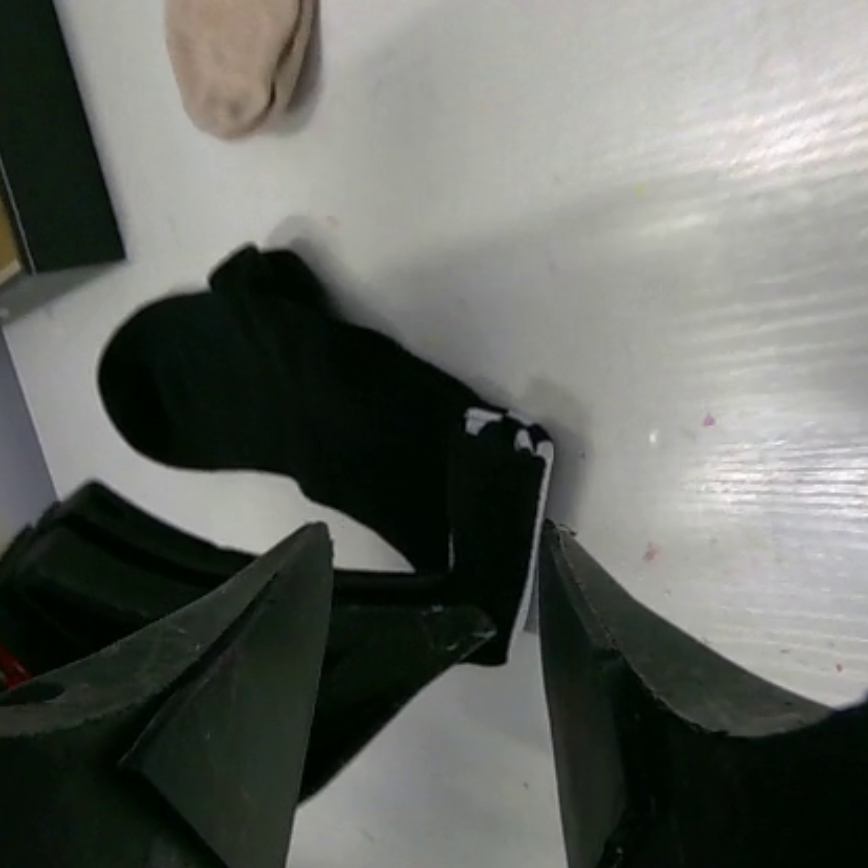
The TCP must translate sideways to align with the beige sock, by 65mm left.
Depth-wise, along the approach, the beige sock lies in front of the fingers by 190mm.
